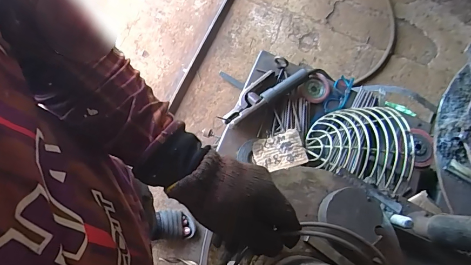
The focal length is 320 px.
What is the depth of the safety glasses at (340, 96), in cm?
82.7
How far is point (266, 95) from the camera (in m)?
0.77
